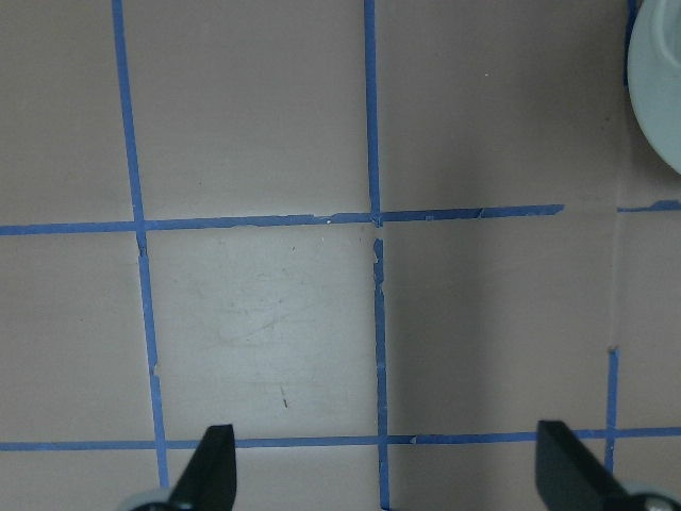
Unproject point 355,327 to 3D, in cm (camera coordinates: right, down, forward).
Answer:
(1.1, 7.5, 50.9)

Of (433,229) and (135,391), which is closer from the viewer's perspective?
(433,229)

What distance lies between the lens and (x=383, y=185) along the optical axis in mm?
486

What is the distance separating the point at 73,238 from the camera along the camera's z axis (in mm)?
502

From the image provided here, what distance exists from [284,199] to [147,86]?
0.560 ft

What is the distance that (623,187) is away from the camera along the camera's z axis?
48.0cm

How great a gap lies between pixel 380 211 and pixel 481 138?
0.120 metres

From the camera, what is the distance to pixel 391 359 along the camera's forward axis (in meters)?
0.513

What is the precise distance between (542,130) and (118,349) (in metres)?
0.484

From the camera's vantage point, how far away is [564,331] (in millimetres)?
505

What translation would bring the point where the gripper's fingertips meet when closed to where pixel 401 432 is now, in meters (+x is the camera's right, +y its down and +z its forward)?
(0.048, 0.132, 0.366)

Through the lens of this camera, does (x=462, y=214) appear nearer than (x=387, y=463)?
Yes

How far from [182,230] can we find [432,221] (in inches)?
9.91

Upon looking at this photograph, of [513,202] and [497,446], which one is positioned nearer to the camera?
[513,202]

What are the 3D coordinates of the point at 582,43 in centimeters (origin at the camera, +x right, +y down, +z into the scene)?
(22.3, -19.9, 46.1)

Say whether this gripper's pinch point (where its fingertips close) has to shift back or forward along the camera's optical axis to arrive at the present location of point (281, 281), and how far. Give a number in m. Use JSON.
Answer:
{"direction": "forward", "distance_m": 0.343}

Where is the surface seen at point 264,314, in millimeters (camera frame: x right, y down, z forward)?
(-84, 62, 509)

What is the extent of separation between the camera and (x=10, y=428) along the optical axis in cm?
53.7

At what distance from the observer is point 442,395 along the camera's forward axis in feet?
1.701

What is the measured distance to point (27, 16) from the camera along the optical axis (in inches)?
18.44

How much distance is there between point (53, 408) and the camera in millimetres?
532

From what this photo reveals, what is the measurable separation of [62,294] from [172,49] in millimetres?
274

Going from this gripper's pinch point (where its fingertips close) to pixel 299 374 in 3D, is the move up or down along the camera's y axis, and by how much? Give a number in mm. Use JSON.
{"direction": "down", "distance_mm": 67}

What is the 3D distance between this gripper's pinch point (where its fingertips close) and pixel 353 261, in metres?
0.342

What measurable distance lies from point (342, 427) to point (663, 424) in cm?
34.0
